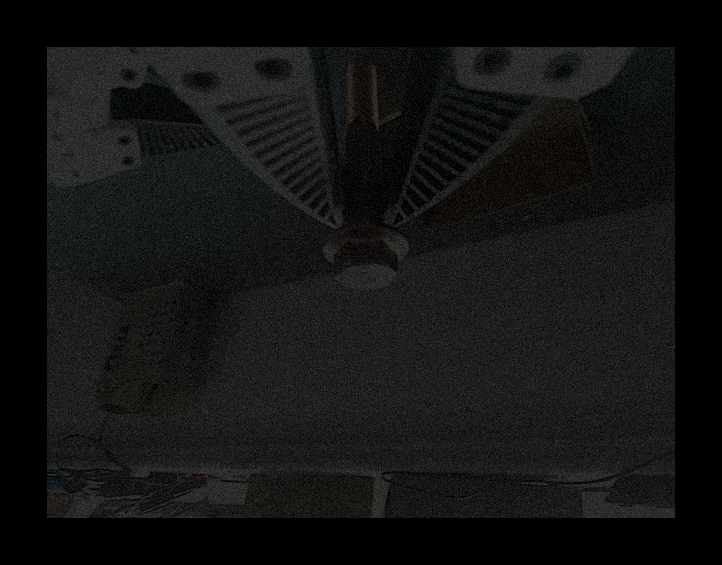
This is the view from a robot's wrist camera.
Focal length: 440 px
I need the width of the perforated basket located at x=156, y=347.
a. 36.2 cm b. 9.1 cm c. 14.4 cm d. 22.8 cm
c
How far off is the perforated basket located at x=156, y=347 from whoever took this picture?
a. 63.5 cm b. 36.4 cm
a
